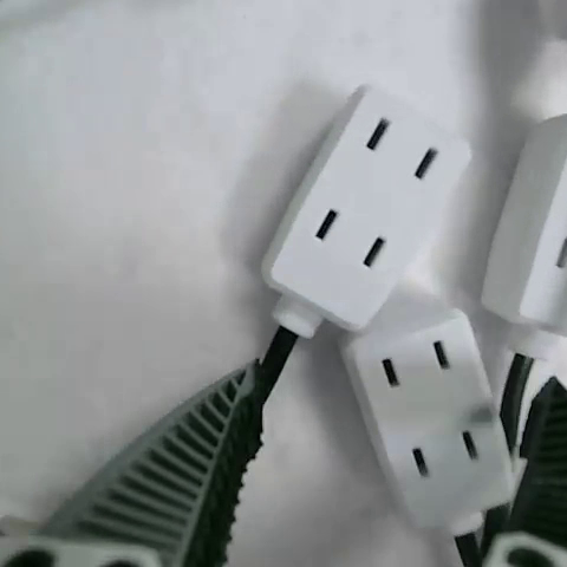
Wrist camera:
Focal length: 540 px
The true width of the white outlet socket located at 370,207 is 2.9 cm.
The object referred to as the white outlet socket located at 370,207 is roughly 5.2 cm long.
